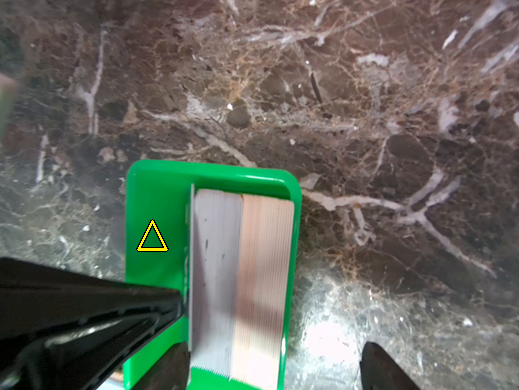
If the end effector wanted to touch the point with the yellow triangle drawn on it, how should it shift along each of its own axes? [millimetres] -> Roughly 69 mm to the left, 17 mm up and 61 mm forward.
